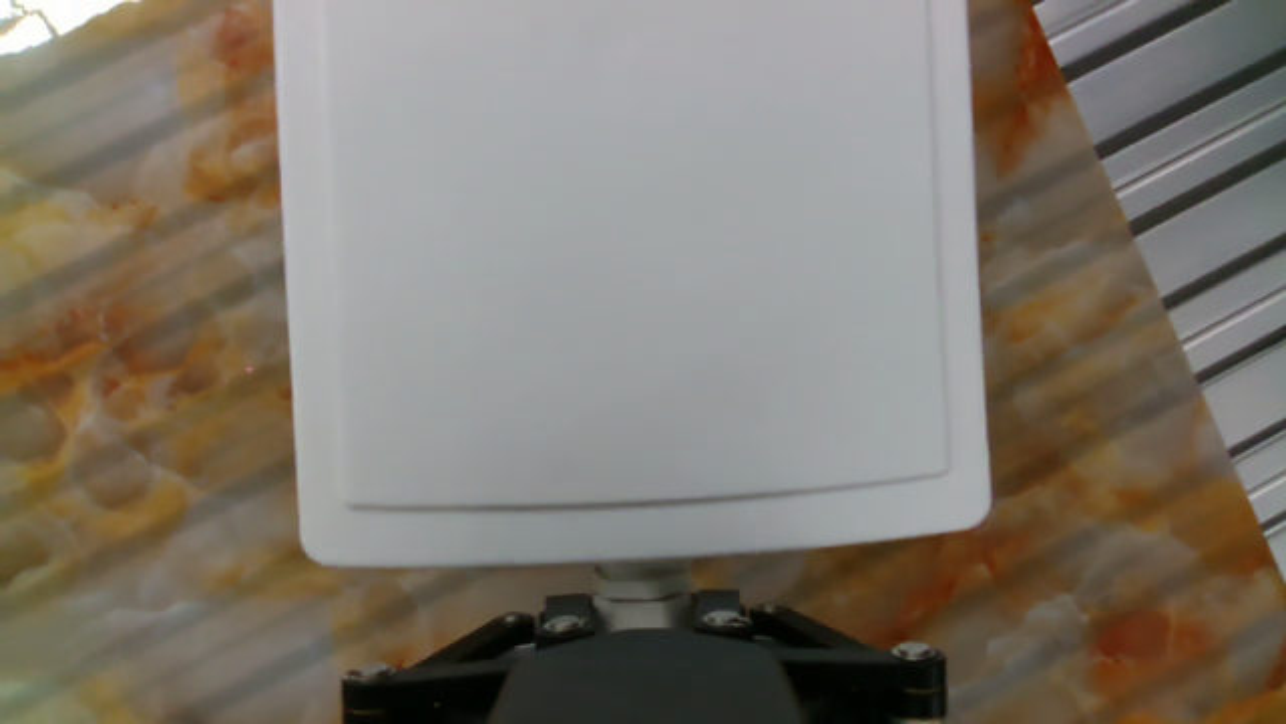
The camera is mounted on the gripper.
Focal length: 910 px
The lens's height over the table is 41.9 centimetres.
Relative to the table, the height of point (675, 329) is 20.0 centimetres.
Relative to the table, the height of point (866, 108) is 19.9 centimetres.
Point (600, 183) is 20.0 centimetres above the table.
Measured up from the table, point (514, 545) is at 19.8 centimetres.
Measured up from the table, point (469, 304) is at 20.0 centimetres.
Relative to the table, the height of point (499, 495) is 20.0 centimetres.
